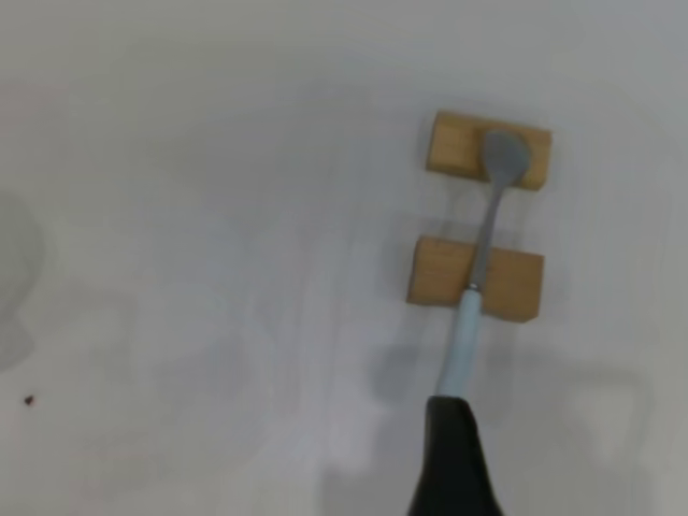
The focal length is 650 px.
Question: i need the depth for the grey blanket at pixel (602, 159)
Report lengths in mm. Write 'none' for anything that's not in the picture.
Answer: none

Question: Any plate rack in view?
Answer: No.

